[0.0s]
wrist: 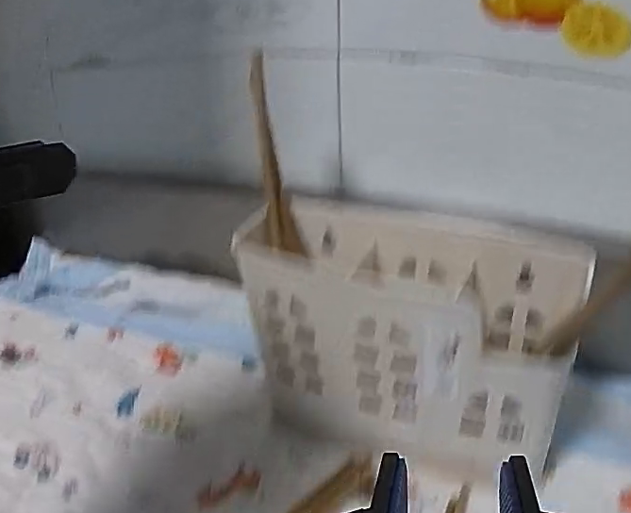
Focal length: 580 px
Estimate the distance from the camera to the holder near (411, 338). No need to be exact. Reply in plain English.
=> About 29 cm from the camera.
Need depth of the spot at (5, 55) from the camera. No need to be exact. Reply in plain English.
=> Somewhere near 56 cm.
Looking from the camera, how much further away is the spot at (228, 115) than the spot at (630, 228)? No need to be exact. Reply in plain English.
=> Just about 11 cm.
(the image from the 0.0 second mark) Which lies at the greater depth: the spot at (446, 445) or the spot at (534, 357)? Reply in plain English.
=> The spot at (446, 445) is more distant.
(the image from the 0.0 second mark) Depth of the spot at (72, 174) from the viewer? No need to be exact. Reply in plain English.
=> Depth: 20 cm.
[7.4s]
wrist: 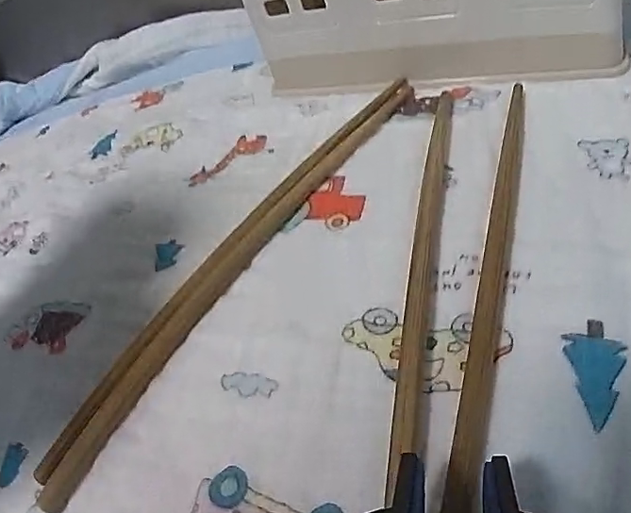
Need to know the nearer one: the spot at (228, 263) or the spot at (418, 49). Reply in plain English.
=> The spot at (228, 263), it seems.
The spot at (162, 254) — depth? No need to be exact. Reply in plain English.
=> Close to 24 cm.
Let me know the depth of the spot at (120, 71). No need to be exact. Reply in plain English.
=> Around 45 cm.
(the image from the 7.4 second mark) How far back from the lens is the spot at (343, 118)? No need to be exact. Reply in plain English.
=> Roughly 28 cm from the viewpoint.
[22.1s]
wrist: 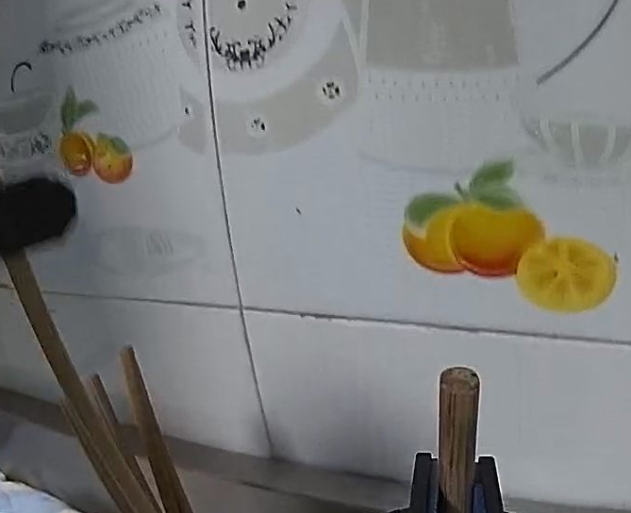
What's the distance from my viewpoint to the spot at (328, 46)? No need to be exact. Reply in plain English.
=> The spot at (328, 46) sits about 25 cm away.
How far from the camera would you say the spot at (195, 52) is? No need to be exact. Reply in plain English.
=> The depth is 28 cm.
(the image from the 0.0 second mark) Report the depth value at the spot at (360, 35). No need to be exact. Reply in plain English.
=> Its depth is about 39 cm.
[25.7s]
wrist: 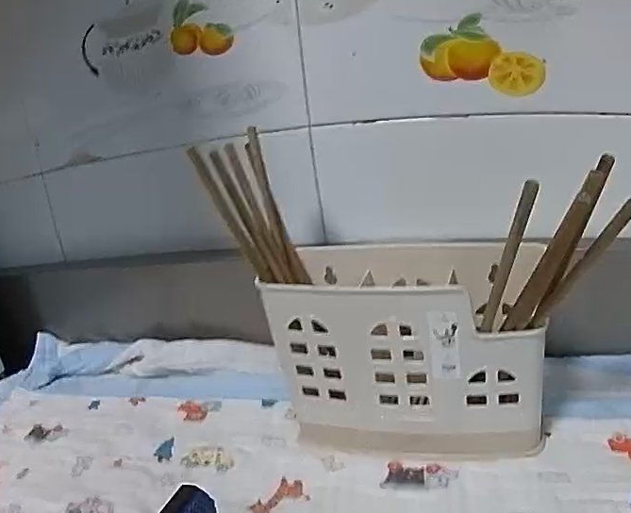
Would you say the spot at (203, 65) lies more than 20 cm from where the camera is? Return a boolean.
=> True
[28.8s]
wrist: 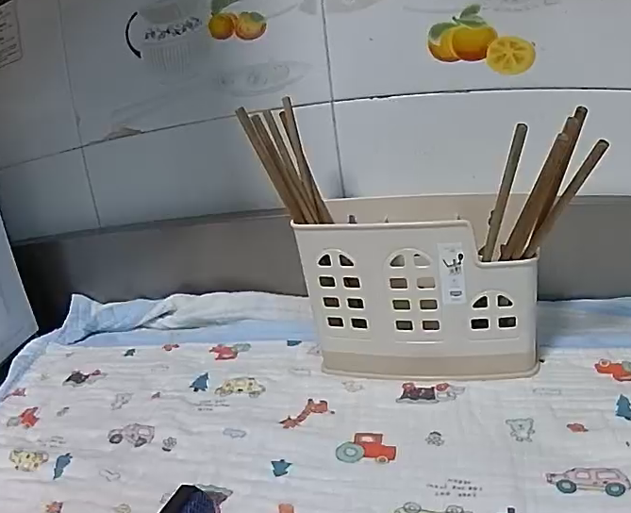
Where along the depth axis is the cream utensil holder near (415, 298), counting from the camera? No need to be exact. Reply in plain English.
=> 45 cm from the camera.
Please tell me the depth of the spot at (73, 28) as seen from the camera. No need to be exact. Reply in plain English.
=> Looks like 62 cm.
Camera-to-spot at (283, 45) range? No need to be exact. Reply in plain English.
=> It's about 56 cm away.
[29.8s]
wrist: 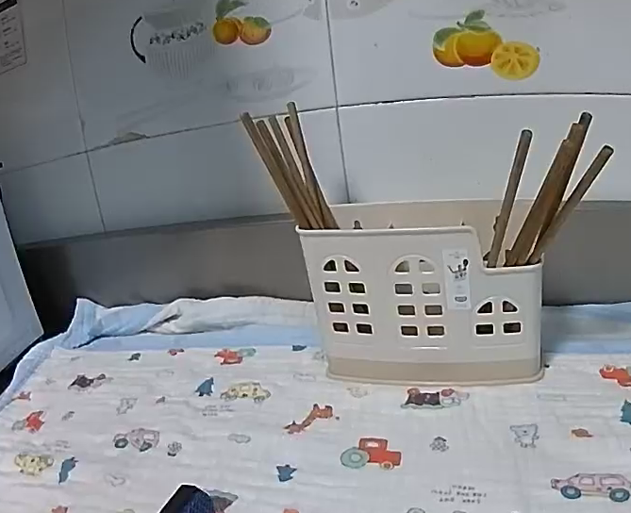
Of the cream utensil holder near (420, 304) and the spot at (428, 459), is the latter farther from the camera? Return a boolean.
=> False
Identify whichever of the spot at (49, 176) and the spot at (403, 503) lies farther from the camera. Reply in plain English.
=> The more distant is the spot at (49, 176).
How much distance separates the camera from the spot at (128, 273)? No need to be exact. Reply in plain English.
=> 70 cm or so.
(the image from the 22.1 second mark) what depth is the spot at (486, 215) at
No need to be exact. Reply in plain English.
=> 25 cm from the camera.
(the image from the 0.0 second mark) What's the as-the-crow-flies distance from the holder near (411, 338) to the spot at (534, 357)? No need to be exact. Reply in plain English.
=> Looks like 6 cm.
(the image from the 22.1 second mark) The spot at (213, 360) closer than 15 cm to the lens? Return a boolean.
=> False
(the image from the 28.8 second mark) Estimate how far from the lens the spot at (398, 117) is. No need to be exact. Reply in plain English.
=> 56 cm from the camera.
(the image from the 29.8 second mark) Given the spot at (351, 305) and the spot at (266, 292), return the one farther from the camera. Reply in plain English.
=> the spot at (266, 292)
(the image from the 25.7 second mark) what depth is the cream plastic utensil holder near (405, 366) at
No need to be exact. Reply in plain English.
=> Maybe 38 cm.
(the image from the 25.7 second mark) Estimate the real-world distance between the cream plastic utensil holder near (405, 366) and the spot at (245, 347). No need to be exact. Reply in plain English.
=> roughly 22 cm
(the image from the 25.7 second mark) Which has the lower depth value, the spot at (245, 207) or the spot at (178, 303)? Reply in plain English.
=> Should be the spot at (245, 207).
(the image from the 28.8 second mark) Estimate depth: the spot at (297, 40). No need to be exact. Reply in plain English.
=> That's 56 cm.
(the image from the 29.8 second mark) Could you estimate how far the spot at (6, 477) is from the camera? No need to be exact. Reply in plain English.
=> It's roughly 46 cm from the lens.
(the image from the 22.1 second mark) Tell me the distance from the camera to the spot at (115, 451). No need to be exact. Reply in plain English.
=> About 26 cm.
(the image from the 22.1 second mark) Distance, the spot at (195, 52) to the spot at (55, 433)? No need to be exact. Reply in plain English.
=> Somewhere around 32 cm.
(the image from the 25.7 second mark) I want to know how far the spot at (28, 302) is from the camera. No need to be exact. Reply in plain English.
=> 66 cm, roughly.
